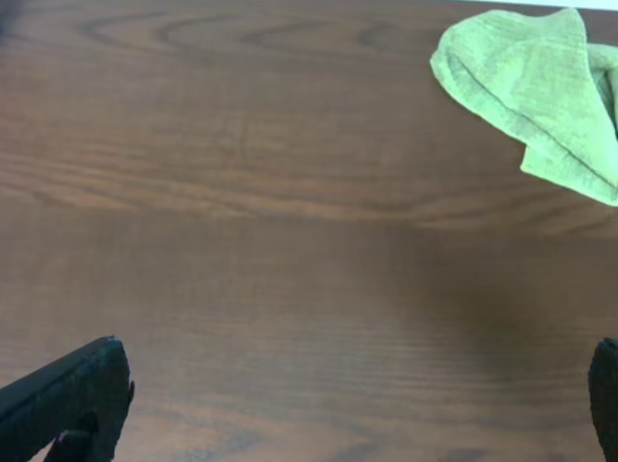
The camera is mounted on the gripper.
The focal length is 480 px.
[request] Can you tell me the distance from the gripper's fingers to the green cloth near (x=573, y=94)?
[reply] 44.3 centimetres
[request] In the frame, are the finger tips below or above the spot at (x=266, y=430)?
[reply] above
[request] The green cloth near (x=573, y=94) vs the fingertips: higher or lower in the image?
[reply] higher
